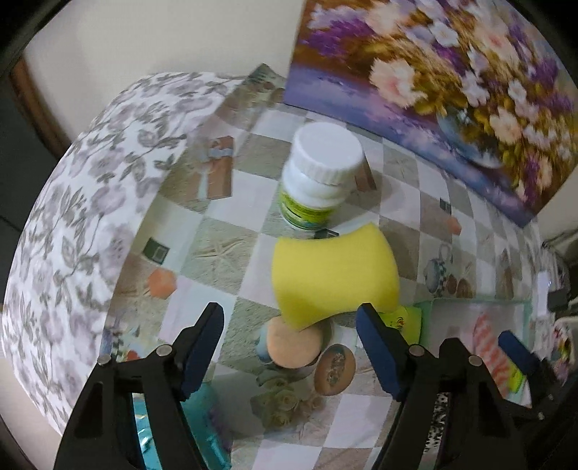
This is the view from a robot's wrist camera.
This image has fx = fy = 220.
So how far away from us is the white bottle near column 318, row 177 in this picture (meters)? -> 0.14 m
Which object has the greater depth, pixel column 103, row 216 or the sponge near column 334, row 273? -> Pixel column 103, row 216
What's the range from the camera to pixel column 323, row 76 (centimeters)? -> 24 cm
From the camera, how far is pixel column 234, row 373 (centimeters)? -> 18 cm
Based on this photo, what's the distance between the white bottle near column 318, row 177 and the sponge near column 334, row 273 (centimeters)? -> 7 cm
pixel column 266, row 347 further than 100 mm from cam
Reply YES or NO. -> YES
